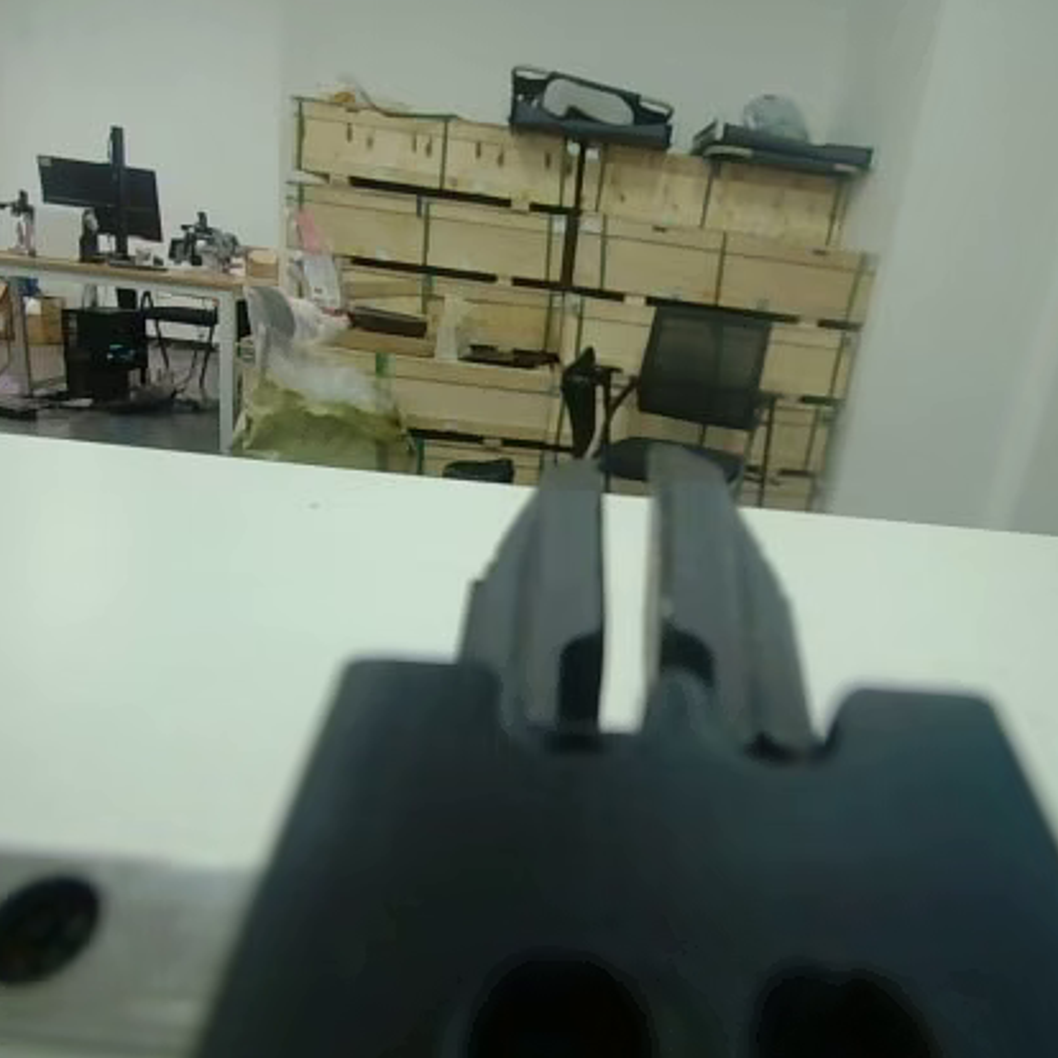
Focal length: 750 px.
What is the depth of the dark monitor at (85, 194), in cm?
307.2
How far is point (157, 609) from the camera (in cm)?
35.9
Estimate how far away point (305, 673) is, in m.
0.321
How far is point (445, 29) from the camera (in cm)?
293.0
